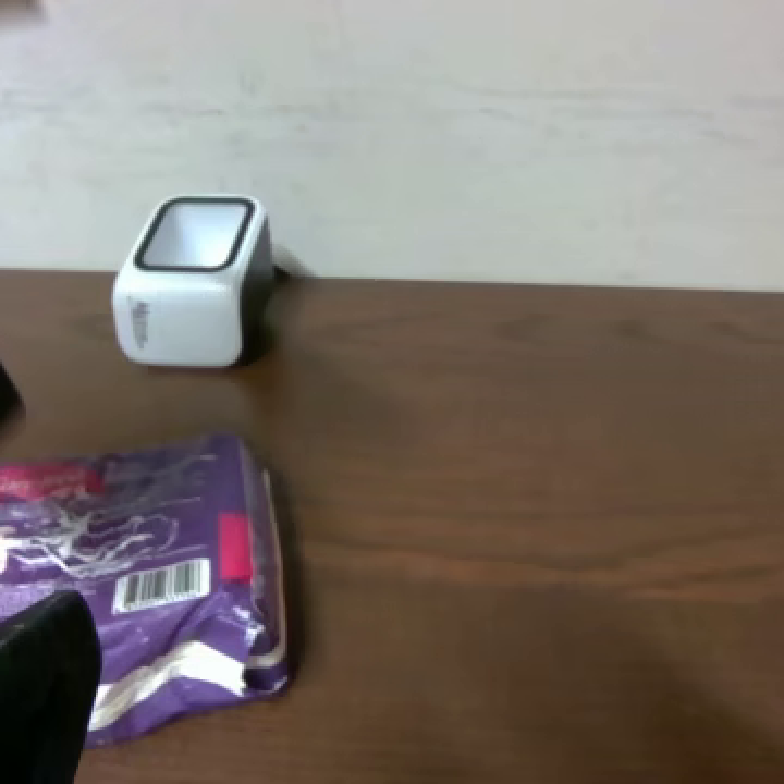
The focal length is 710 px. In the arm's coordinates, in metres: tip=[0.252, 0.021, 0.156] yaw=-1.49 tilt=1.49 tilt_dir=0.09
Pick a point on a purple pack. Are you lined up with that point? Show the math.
Purple pack: at (136, 530)
Going straight down, the gripper lands: below the image
Gap right in the image ≈ -0.116 m
Gap up in the image ≈ 0.139 m
Image right, in the arm's axes = (cos(yaw), sin(yaw)) = (cos(-1.49), sin(-1.49)) = (0.081, -0.997)
Image up, in the arm's axes = (-sin(yaw), cos(yaw)) = (0.997, 0.081)
Move = gap right · image right + gap up · image up = -0.116 · (0.081, -0.997) + 0.139 · (0.997, 0.081) = (0.129, 0.127) m
Target = tip + move = (0.252, 0.021) + (0.129, 0.127) = (0.381, 0.148) m
Length of the move = √(0.129² + 0.127²) = 0.181 m
Lined up (within 0.02 m)? 0.181 ≥ 0.02, so no
